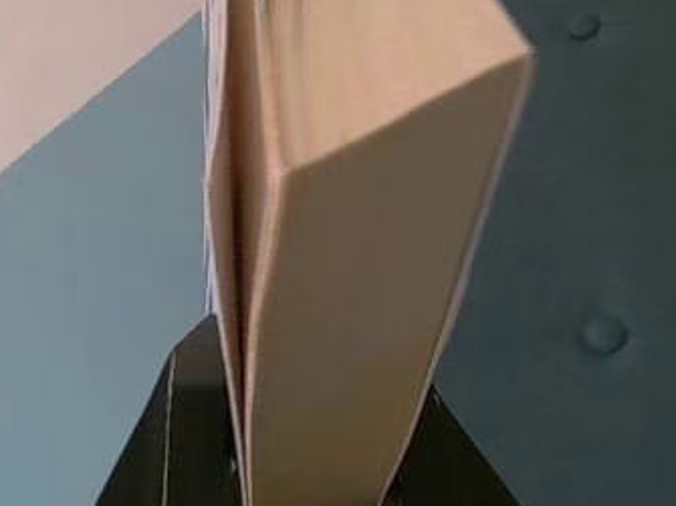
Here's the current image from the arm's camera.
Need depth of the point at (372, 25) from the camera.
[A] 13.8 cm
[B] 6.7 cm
[B] 6.7 cm

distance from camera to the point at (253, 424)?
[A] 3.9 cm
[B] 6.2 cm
[B] 6.2 cm

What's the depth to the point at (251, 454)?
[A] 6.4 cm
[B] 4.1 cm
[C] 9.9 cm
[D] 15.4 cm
[A] 6.4 cm

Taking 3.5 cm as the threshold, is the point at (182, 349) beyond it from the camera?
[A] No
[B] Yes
[B] Yes

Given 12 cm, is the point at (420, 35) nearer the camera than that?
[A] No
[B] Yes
[B] Yes

